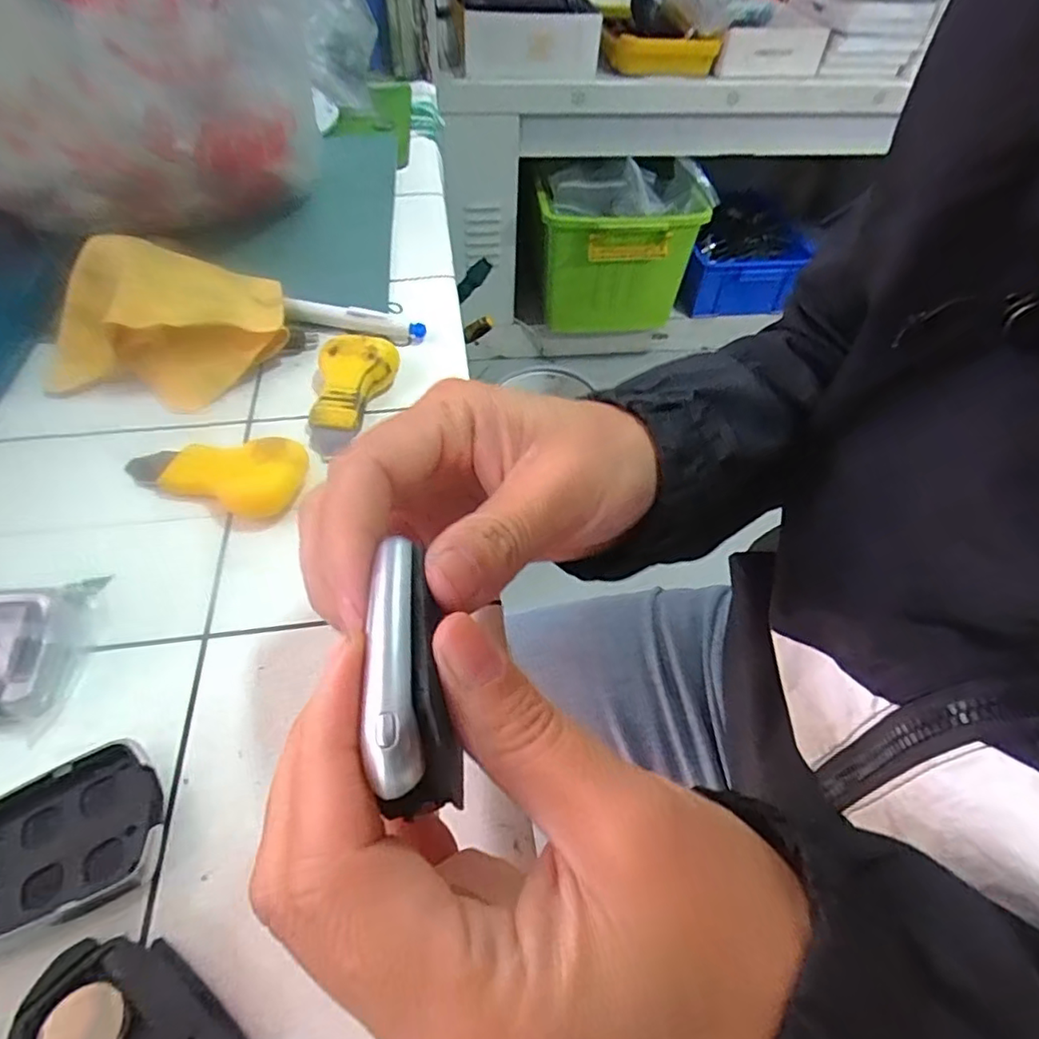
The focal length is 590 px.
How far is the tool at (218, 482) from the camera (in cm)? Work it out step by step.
Edges: (128, 474), (309, 456)
Actual size across the view: about 7.5 cm
Size in pixels = sqrt((309 - 128)^2 + (474 - 456)^2) = 182 px
Depth = focal length * actual size / size in pixels = 590 * 7.5 / 182 = 24.3 cm
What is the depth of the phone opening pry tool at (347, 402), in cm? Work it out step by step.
Edges: (351, 334), (330, 458)
Actual size across the view: about 5.9 cm
Size in pixels = sqrt((351 - 330)^2 + (458 - 334)^2) = 126 px
Depth = focal length * actual size / size in pixels = 590 * 5.9 / 126 = 27.6 cm
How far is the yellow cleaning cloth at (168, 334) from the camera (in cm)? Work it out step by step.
Edges: (56, 331), (288, 331)
Actual size across the view: about 11.2 cm
Size in pixels = 288 - 56 = 232 px
Depth = focal length * actual size / size in pixels = 590 * 11.2 / 232 = 28.5 cm
